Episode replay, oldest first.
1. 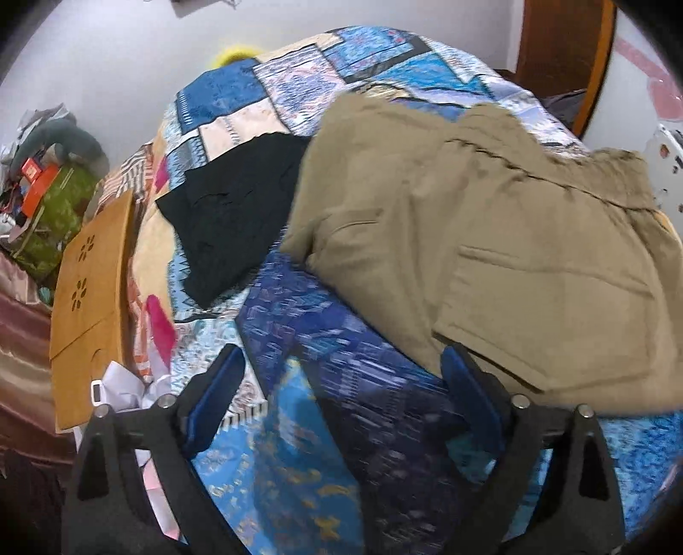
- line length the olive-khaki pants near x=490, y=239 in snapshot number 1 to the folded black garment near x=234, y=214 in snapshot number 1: 307 mm
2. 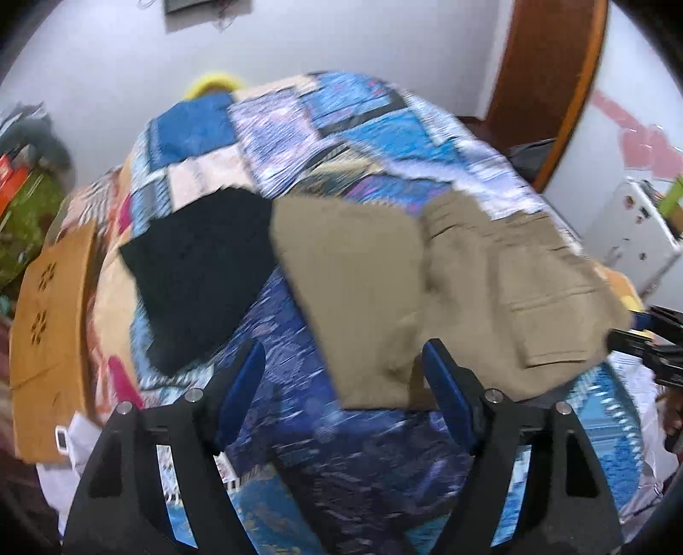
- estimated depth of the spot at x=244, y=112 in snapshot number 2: 482 mm
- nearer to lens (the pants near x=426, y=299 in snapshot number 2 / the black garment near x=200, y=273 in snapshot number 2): The pants
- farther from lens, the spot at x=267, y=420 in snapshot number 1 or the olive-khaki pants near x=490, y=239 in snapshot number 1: The spot at x=267, y=420 in snapshot number 1
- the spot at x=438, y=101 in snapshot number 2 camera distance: 1618 mm
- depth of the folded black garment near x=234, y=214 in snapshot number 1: 323 mm
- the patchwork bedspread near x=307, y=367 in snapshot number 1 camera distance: 136 mm
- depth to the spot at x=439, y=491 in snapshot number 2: 100 mm
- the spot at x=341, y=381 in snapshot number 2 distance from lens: 142 mm
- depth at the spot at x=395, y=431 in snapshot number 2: 132 mm
